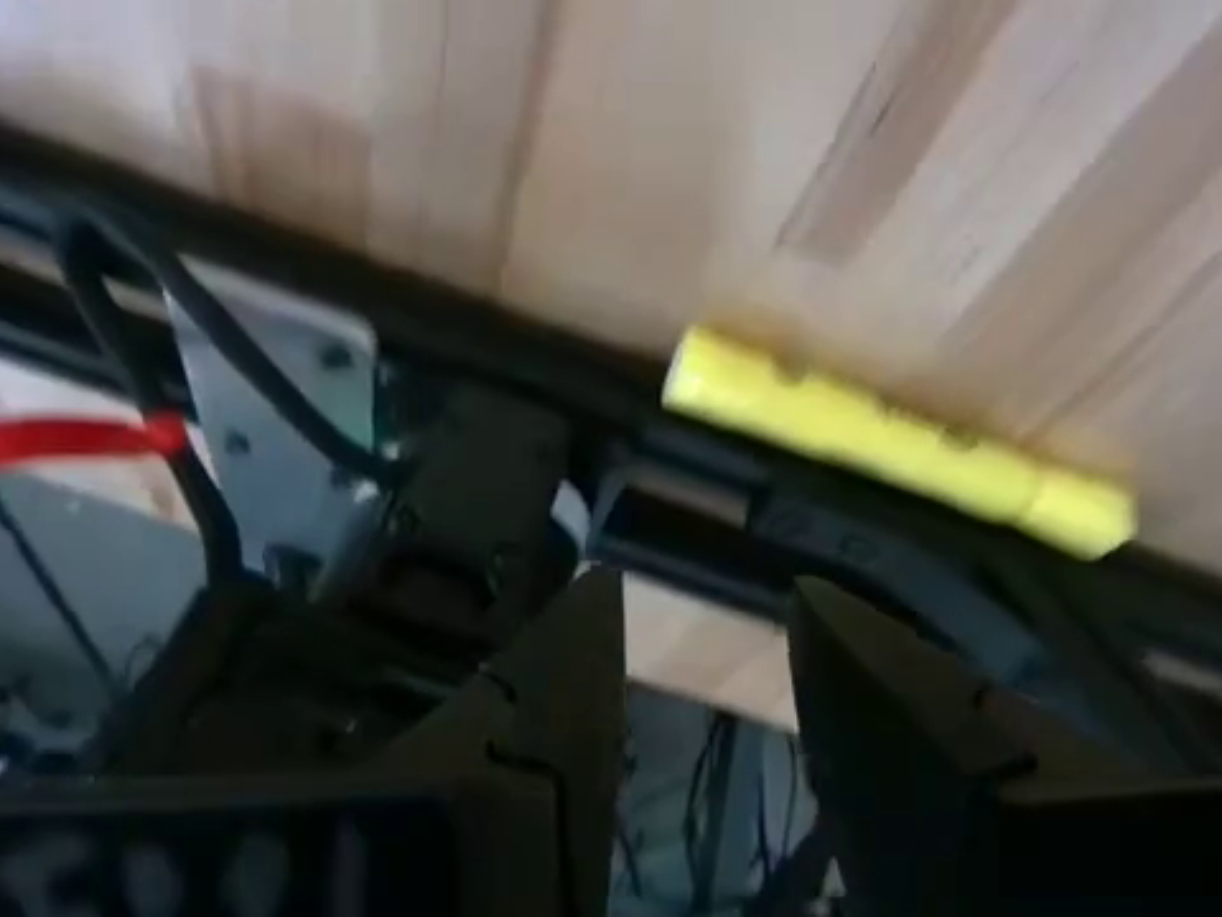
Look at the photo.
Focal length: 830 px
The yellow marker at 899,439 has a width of 2 centimetres.
